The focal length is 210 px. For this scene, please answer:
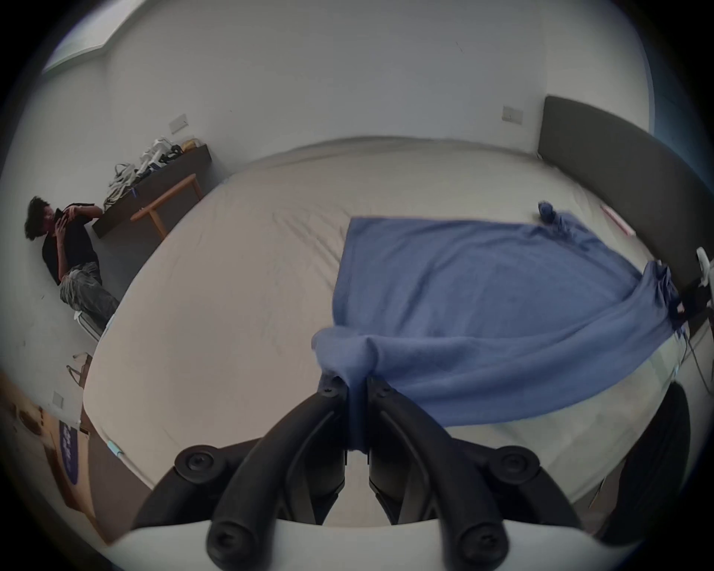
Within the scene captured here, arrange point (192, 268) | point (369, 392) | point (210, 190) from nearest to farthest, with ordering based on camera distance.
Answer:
1. point (369, 392)
2. point (192, 268)
3. point (210, 190)

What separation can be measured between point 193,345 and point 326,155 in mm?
929

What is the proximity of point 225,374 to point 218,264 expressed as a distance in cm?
25.7

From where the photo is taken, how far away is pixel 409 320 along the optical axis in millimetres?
252

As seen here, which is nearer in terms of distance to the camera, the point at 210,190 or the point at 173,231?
the point at 173,231

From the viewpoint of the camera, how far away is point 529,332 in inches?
7.24

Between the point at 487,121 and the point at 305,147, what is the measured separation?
1164 millimetres

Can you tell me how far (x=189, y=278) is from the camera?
36.9cm

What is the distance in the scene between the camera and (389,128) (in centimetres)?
100.5

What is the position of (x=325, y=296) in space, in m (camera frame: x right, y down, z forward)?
(-0.046, 0.015, 0.298)

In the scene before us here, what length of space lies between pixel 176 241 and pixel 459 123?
1.537m

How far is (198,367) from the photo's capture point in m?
0.233

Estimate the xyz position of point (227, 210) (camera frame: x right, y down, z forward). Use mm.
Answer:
(-427, -252, 584)

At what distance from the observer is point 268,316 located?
28.3 cm

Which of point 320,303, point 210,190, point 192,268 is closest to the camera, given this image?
point 320,303

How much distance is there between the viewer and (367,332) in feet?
0.815

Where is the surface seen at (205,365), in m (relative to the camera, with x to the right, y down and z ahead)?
(-0.216, 0.112, 0.236)

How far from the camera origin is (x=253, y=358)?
0.792 ft

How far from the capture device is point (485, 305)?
0.248 m

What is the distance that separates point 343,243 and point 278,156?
1036mm

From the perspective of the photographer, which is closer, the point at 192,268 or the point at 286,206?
the point at 192,268

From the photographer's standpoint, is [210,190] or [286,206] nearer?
[286,206]

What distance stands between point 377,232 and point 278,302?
21.6 centimetres
